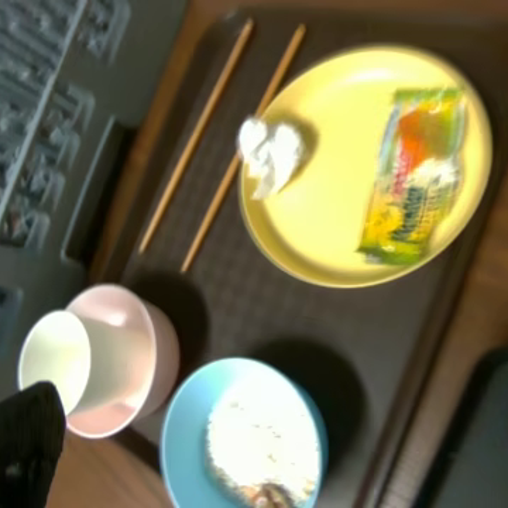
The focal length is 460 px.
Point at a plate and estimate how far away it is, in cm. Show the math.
Position in the image: (306, 223)
Endpoints: (272, 261), (459, 73)
Apparent size = √((459 - 272)² + (261 - 73)²) = 265 px
Real size ≈ 18.8 cm
Depth = focal length × real size / apparent size = 460 × 18.8 / 265 = 32.6 cm
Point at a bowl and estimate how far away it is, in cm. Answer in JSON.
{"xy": [229, 374], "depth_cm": 33.7}
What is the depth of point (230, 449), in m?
0.34
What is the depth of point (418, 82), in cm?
33.7
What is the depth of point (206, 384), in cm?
33.4
